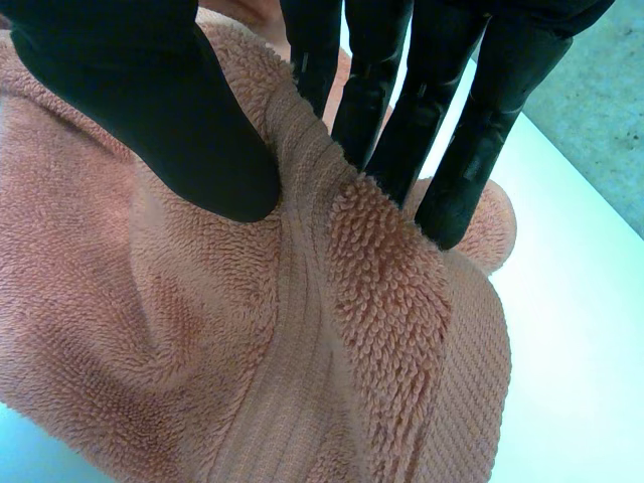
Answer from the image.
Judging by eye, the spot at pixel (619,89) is 53 cm from the camera.
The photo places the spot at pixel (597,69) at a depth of 54 cm.
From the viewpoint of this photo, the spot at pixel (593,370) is 38 cm away.
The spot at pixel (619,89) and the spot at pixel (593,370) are 39 cm apart.
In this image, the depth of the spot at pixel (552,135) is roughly 60 cm.
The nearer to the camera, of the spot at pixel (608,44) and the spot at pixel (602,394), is the spot at pixel (602,394).
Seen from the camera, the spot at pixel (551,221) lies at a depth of 47 cm.
